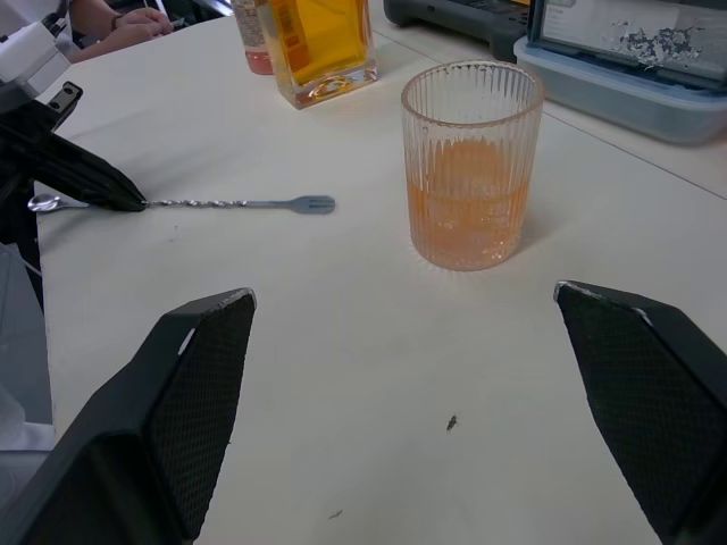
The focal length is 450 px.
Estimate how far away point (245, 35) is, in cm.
44.6
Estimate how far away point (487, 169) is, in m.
0.21
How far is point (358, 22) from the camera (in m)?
0.39
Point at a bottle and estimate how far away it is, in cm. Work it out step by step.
Pixel: (319, 42)
Opposite edges: (271, 55), (372, 41)
Size in pixels = √((372 − 271)² + (55 − 41)²) = 102 px
Physical size ≈ 9.3 cm
Depth = focal length × physical size ÷ size in pixels = 450 × 9.3 ÷ 102 = 41.0 cm
